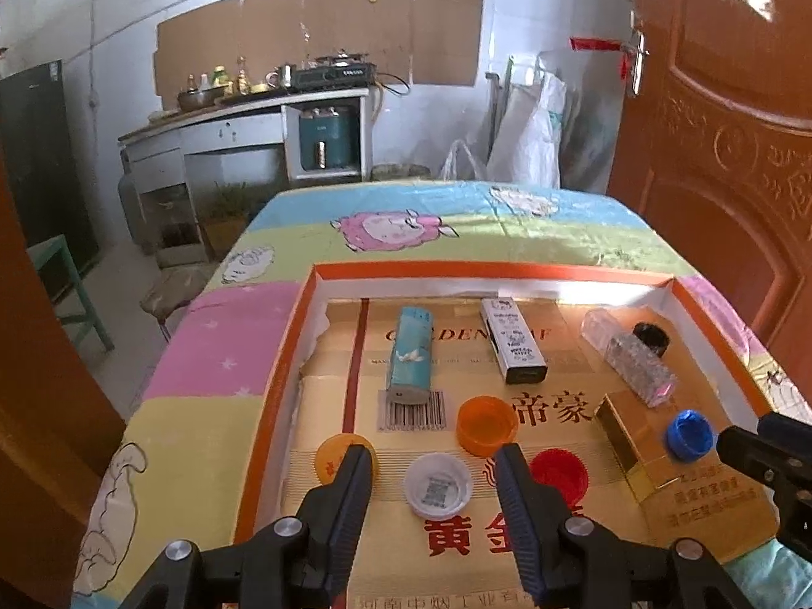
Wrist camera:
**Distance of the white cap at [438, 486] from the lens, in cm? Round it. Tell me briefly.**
The distance from the camera to the white cap at [438, 486] is 16 cm.

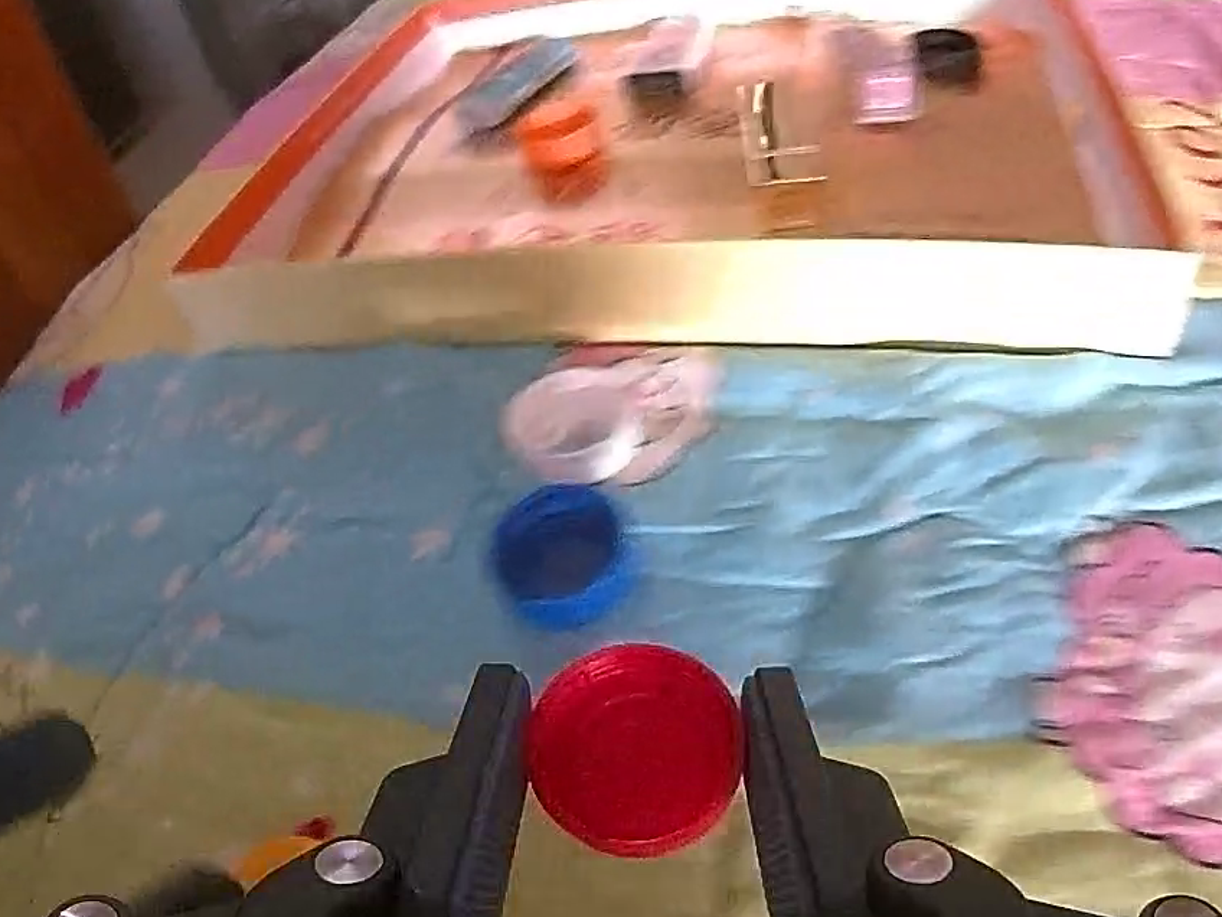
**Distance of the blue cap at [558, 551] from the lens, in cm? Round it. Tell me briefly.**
The distance from the camera to the blue cap at [558, 551] is 19 cm.

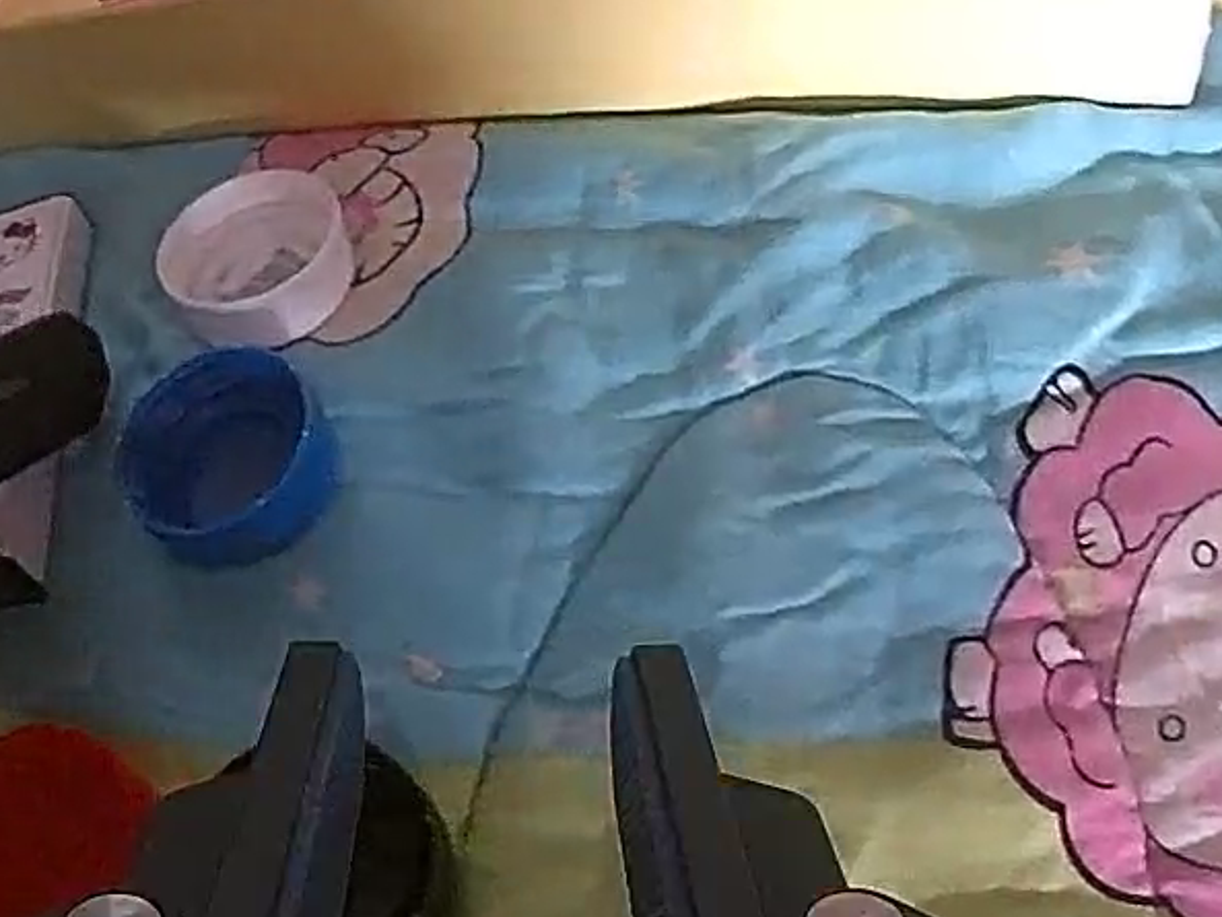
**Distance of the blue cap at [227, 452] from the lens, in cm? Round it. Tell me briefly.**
The distance from the camera to the blue cap at [227, 452] is 18 cm.

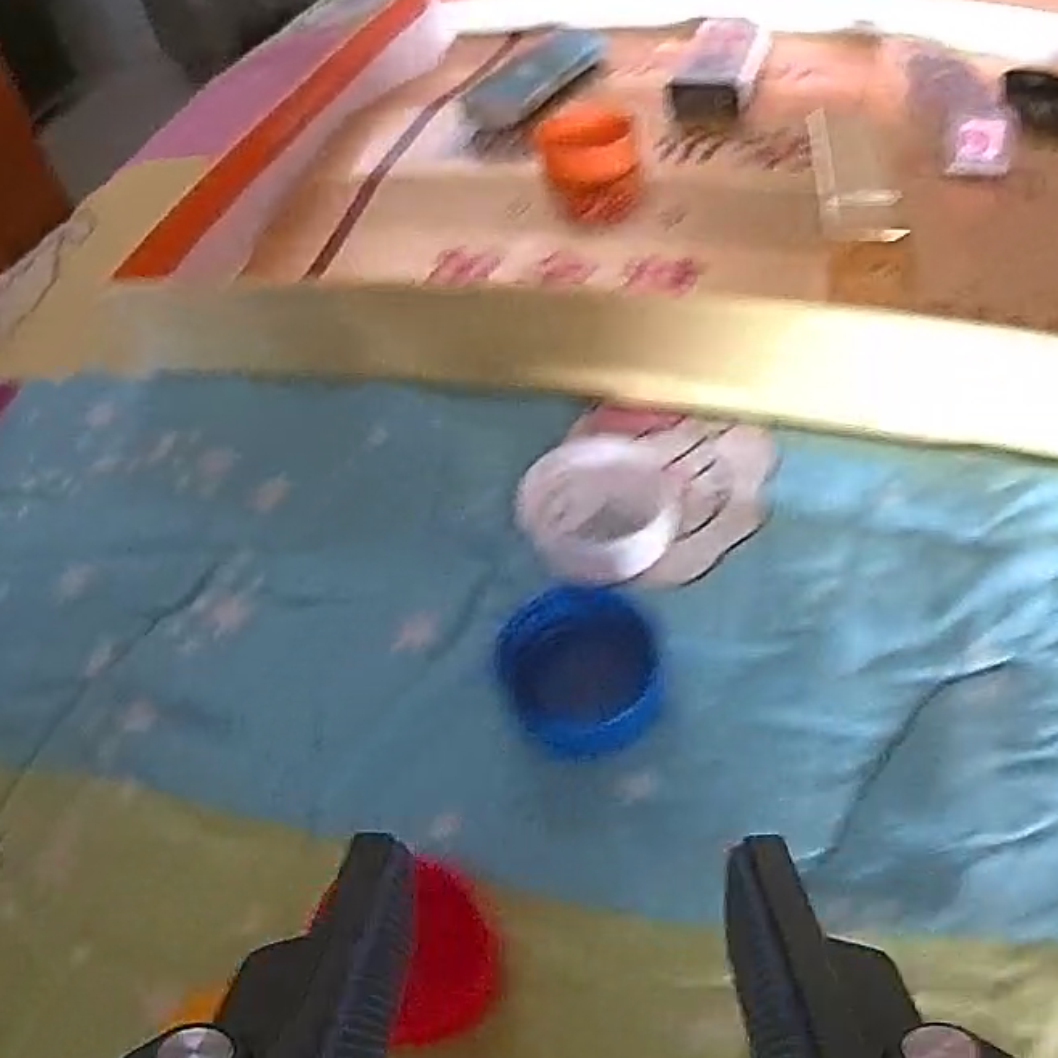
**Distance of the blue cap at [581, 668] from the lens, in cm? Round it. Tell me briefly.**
The distance from the camera to the blue cap at [581, 668] is 18 cm.

